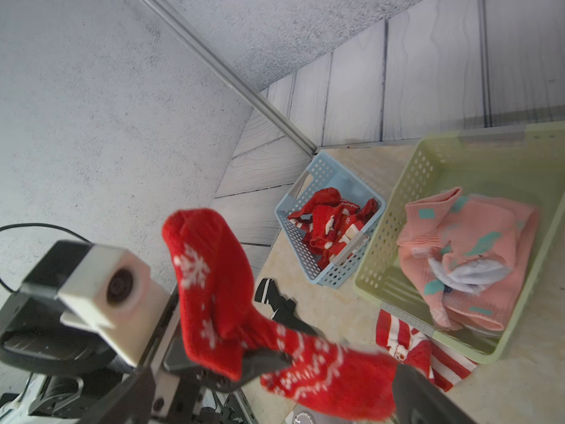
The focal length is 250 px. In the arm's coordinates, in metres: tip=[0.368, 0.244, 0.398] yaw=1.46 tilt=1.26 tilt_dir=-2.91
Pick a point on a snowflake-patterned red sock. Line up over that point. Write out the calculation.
Snowflake-patterned red sock: at (327, 372)
Going straight down, the gripper lands at: (501, 415)
Offset right in the image ≈ -0.022 m
Offset up in the image ≈ 0.009 m
Image right, in the arm's axes = (cos(yaw), sin(yaw)) = (cos(1.46), sin(1.46)) = (0.111, 0.994)
Image up, in the arm's axes = (-sin(yaw), cos(yaw)) = (-0.994, 0.111)
Move = offset right × image right + offset up × image up = -0.022 × (0.111, 0.994) + 0.009 × (-0.994, 0.111) = (-0.011, -0.021) m
New position = tip + move = (0.368, 0.244) + (-0.011, -0.021) = (0.357, 0.223) m
Distance to move = √((-0.011)² + (-0.021)²) = 0.024 m
Lined up before the move (within 0.02 m)? 0.024 ≥ 0.02, so no
